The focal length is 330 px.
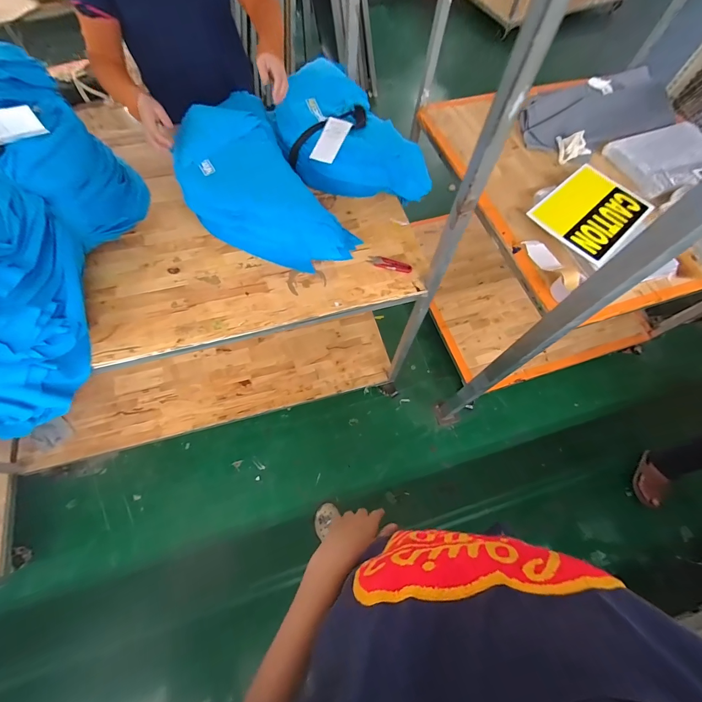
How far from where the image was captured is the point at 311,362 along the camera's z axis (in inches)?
57.21

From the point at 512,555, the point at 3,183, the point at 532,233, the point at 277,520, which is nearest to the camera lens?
the point at 512,555

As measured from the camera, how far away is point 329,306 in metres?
0.790

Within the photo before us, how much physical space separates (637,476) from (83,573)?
233.5 centimetres

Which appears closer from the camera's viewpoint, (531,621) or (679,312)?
(531,621)

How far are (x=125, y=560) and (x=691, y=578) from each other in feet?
7.383

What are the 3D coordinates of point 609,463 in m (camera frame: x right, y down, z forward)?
(1.186, 0.514, 1.514)

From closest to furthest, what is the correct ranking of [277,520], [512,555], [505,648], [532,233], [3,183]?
[505,648] < [512,555] < [3,183] < [532,233] < [277,520]

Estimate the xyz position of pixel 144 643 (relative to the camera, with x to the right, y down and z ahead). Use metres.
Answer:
(-0.887, 1.253, 1.416)

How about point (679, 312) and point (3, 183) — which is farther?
point (679, 312)

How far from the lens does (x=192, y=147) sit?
877 mm

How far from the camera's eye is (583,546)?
153.8 centimetres

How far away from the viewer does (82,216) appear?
2.519 feet

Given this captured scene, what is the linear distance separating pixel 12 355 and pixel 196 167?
58.9 centimetres

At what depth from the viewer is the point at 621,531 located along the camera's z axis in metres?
1.509

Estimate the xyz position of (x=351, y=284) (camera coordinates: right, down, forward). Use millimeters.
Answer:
(1, -170, 848)

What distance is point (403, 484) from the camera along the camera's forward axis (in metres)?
1.492

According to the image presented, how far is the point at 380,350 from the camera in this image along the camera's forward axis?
4.875 feet

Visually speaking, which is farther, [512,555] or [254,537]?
[254,537]

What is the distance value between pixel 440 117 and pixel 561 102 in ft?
1.398

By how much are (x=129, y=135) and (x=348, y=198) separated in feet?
2.340

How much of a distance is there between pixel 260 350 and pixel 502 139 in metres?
1.199

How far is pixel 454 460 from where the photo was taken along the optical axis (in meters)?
1.551
